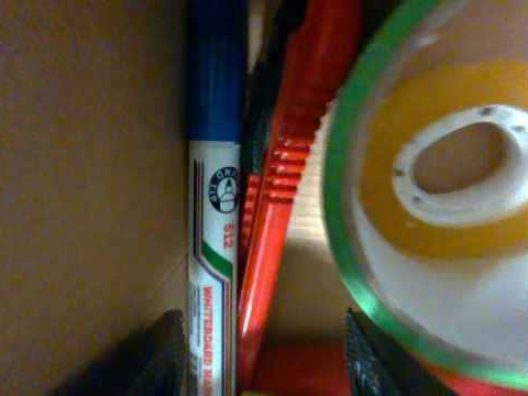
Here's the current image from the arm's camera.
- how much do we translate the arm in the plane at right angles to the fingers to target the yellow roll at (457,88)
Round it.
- Approximately 5 cm right and 6 cm up.
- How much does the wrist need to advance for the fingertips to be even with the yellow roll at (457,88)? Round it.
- Roughly 3 cm.
